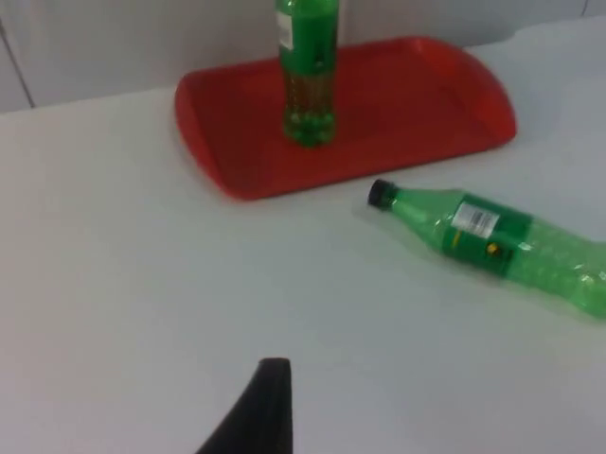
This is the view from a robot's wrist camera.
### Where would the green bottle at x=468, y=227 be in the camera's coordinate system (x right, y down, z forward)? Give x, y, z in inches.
5.5, -0.3, 19.8

